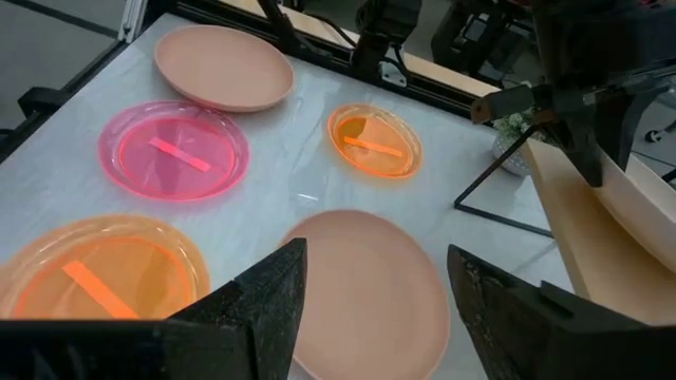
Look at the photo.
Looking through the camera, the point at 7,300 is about 25.7 cm away.
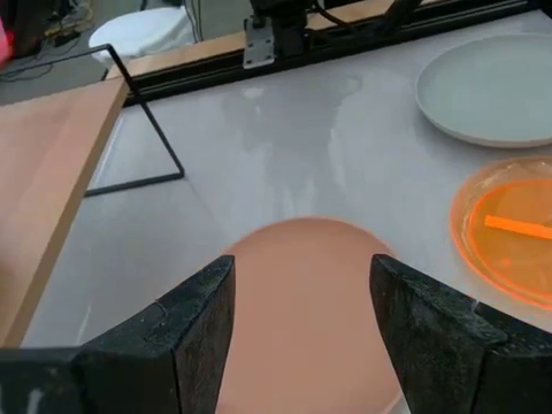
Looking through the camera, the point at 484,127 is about 42.1 cm away.
